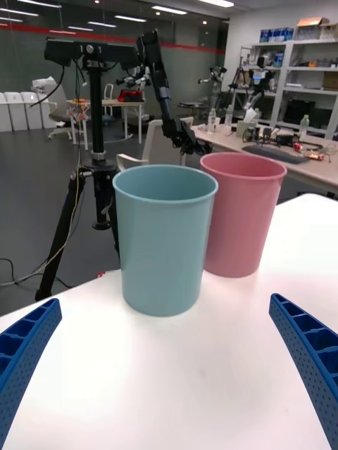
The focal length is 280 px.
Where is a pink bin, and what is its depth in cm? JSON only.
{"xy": [246, 197], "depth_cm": 48.3}
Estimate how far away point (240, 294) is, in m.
0.538
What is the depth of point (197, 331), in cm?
45.5
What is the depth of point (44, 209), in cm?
264.7
